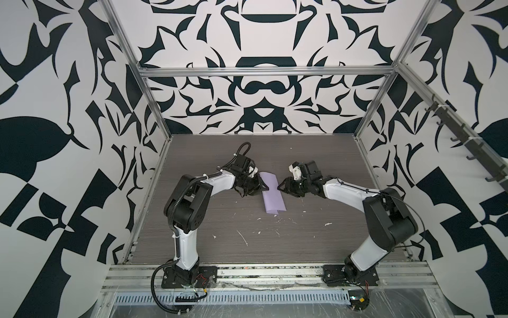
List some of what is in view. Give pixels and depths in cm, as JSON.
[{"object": "white slotted cable duct", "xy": [134, 299], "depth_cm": 71.2}, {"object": "small green circuit board", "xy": [359, 299], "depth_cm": 71.7}, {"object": "aluminium base rail front", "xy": [120, 277], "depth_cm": 76.5}]
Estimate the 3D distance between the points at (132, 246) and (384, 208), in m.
0.949
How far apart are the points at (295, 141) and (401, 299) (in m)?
0.861
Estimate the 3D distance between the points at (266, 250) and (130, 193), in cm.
66.0
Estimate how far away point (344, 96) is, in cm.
109.3
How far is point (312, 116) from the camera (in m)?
1.194
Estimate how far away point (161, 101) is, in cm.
110.1
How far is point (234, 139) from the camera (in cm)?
128.6
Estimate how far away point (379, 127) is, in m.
1.084
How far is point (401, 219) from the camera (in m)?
0.492
